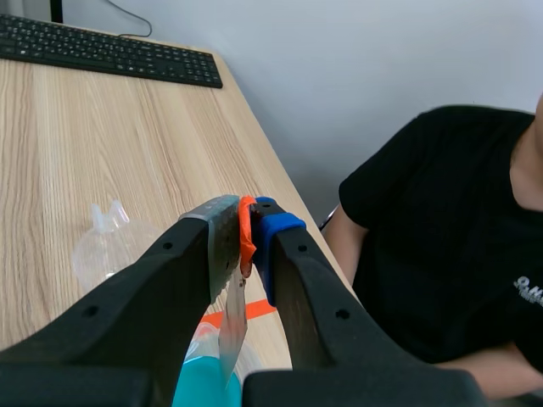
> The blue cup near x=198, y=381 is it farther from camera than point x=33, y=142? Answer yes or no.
No.
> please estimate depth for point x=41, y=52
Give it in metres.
Looks like 0.568 metres.
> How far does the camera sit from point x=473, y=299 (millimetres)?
545 millimetres, roughly.
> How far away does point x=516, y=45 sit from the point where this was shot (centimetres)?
Somewhere near 68.2 centimetres.
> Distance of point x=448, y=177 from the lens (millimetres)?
Its depth is about 527 millimetres.
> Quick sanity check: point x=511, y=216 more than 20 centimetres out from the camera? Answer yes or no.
Yes.
